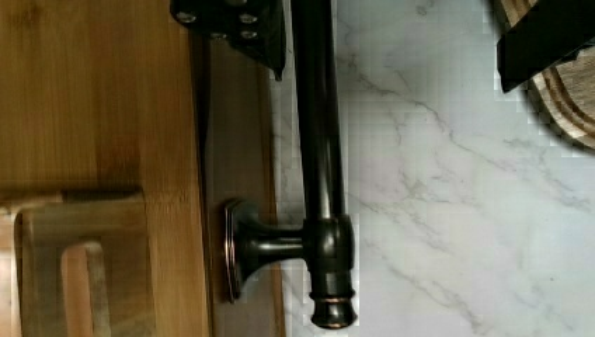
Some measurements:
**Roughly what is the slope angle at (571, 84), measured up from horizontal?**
Approximately 3 deg

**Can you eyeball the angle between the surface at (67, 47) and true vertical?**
Approximately 90 deg

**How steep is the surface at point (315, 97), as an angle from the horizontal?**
Approximately 2 deg

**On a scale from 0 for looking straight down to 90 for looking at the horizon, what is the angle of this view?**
Approximately 13 deg

